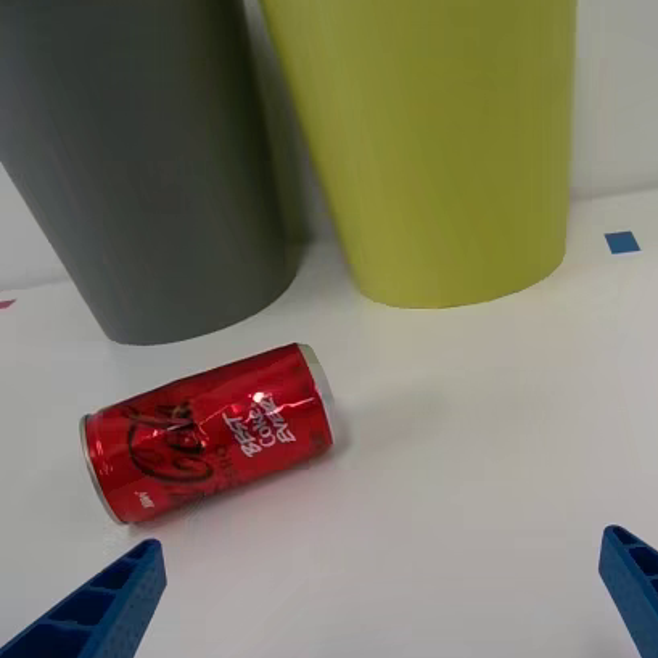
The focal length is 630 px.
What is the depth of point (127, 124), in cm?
37.0
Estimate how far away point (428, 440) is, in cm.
29.7
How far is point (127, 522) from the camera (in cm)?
27.1
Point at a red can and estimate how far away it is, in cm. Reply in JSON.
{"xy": [177, 443], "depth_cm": 26.0}
